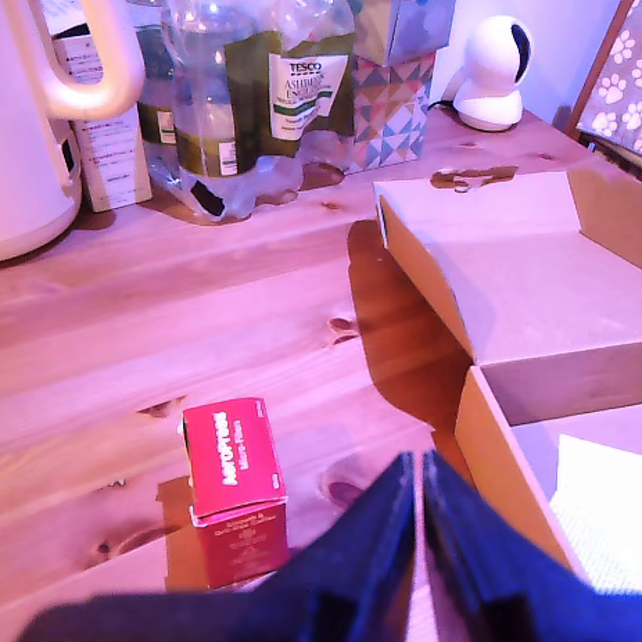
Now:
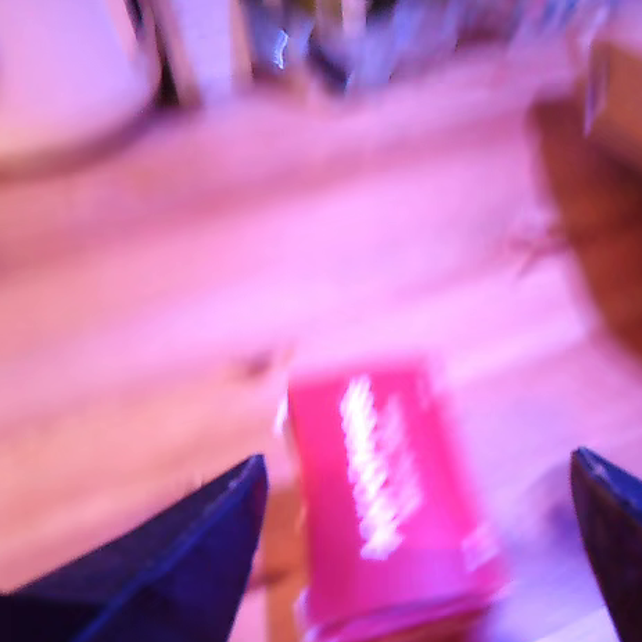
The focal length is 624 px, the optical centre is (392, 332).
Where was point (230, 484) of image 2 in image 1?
on the gripper
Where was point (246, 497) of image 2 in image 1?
on the gripper
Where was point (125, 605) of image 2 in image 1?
on the gripper
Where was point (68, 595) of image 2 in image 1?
on the gripper
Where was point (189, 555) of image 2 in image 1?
on the gripper
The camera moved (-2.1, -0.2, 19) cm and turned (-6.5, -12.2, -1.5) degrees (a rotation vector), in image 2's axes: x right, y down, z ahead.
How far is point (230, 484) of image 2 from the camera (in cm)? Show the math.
Same point in image 1: it moves with the camera, so can't triangulate
Estimated depth ~ 11.2 cm
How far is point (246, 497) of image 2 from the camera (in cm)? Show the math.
Same point in image 1: it moves with the camera, so can't triangulate
Estimated depth ~ 11.4 cm
